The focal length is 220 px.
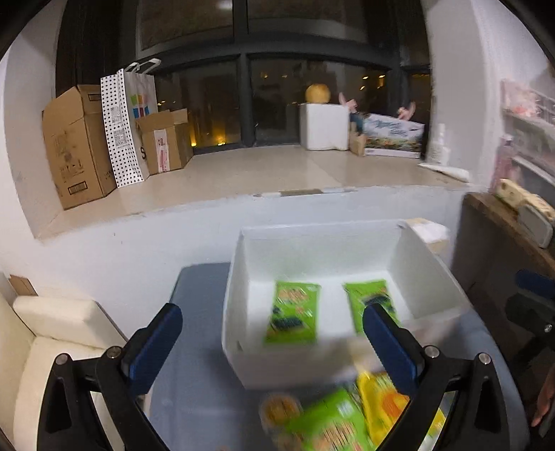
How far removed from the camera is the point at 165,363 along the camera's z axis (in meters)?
0.25

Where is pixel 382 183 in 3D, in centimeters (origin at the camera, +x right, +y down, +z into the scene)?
(25.6, -10.5, 48.5)

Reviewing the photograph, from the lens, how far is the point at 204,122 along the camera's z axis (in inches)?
32.50

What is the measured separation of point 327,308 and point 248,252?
160 mm

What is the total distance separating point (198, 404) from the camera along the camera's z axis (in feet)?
0.65

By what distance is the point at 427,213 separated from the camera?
52.3cm

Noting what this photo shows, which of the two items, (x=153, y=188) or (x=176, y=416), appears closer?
(x=176, y=416)

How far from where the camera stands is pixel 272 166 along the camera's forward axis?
61.1 centimetres

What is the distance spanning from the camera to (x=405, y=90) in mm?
782

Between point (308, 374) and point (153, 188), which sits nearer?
point (308, 374)

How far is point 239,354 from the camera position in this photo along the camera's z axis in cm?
16.9

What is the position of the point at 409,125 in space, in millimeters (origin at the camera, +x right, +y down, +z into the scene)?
(518, -402, 686)

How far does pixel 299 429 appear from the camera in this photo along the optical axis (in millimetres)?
145

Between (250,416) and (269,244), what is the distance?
26.0 centimetres

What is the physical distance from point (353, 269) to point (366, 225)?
91mm

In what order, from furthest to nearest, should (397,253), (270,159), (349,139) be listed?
(349,139), (270,159), (397,253)

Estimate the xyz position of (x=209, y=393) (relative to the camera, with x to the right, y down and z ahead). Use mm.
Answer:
(-89, 216, 214)

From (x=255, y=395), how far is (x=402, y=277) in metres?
0.31

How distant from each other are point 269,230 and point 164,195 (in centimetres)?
30.3

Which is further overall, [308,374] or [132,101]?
[132,101]

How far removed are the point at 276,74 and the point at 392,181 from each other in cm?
65.9

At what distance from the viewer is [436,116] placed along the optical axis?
2.039 feet

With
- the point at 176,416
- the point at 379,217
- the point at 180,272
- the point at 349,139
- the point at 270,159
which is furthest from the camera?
the point at 349,139
